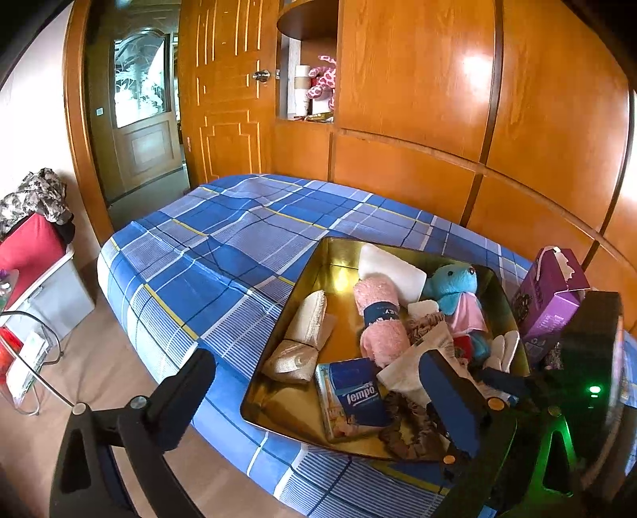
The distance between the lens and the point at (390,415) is 0.189 m.
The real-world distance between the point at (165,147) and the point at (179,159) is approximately 0.317 m.
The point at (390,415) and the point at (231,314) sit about 0.222 m from each other.
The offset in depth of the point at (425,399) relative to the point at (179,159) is -2.609 m.
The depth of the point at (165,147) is 2.513 m.
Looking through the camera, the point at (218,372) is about 0.242 m away.
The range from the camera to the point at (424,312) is 0.267 m.
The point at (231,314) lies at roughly 0.300 m from the camera.
